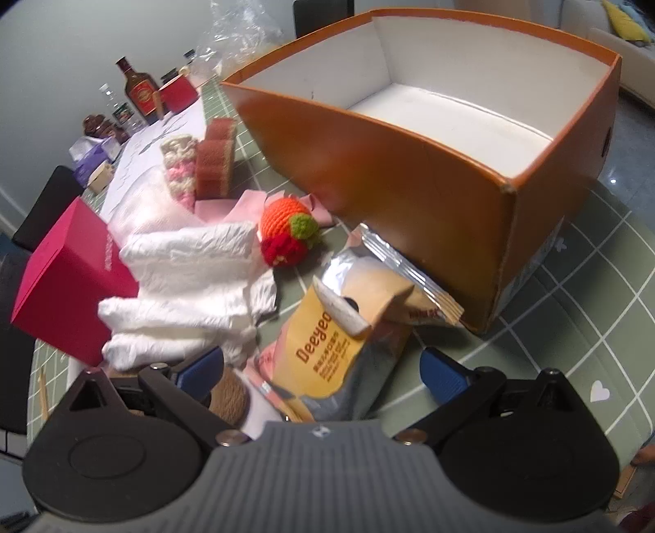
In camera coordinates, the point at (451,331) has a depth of 17.0 cm.
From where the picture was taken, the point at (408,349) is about 17.5 cm away.
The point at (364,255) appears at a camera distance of 17.7 cm.
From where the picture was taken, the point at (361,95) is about 34.6 cm away.
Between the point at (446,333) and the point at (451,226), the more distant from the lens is the point at (446,333).
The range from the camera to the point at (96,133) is 73.8 cm.
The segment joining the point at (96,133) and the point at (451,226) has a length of 112.4 cm.
